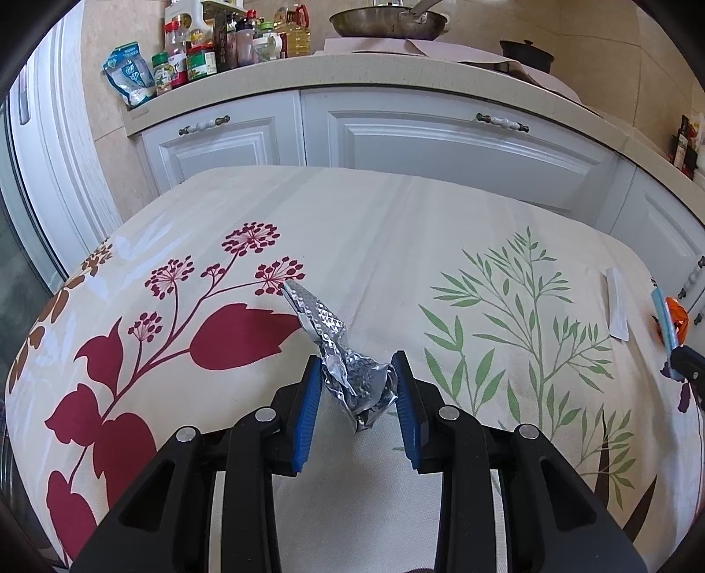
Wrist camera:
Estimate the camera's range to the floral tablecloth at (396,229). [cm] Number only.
23.8
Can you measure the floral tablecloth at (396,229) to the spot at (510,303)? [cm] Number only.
11.9
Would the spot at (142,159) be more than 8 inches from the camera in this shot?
Yes.
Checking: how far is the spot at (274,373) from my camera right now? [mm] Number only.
142
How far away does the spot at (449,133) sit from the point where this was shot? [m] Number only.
0.438
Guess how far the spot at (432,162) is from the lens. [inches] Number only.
19.2
